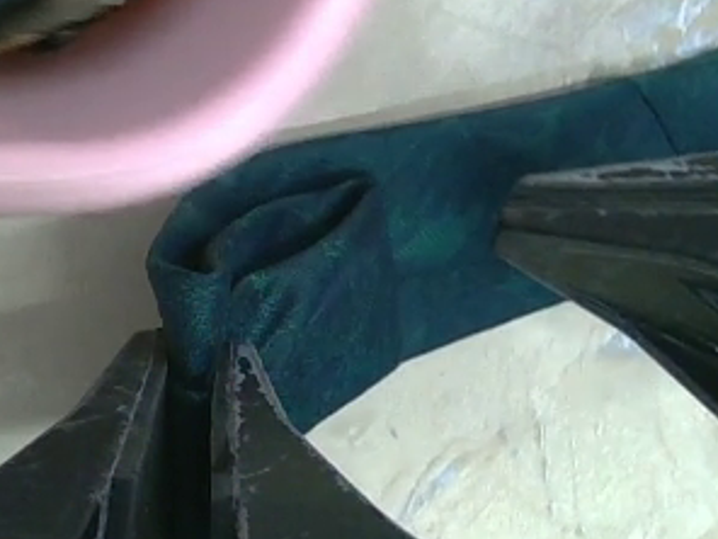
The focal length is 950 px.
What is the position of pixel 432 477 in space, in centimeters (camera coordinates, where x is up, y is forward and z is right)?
(-4.8, 22.7, 1.6)

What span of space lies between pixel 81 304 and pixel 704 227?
0.337 ft

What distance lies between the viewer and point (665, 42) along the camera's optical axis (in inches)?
8.80

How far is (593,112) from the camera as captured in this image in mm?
209

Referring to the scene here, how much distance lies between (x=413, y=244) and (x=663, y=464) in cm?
12.1

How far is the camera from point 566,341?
9.35 inches

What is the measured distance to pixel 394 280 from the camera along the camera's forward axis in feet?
0.64

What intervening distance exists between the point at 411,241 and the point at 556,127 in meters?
0.04

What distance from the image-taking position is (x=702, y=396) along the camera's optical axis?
167mm

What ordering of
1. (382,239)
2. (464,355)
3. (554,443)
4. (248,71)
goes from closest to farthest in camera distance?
(248,71)
(382,239)
(464,355)
(554,443)

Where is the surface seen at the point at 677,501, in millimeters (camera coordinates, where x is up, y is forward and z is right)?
(-64, 282, 89)

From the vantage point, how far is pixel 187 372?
12.3cm

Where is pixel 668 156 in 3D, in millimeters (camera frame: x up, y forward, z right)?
(26, 221, 69)

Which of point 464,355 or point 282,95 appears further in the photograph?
point 464,355

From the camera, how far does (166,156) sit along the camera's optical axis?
0.07 metres

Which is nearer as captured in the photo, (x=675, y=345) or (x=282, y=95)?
(x=282, y=95)

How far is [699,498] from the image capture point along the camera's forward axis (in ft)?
0.94

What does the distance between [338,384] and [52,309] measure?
0.06 meters

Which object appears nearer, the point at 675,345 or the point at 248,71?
the point at 248,71

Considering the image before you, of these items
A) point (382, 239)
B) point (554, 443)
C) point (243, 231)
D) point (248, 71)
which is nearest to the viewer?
point (248, 71)

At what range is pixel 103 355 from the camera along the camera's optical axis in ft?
0.56

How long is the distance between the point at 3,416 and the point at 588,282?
0.10 m

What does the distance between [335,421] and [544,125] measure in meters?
0.08
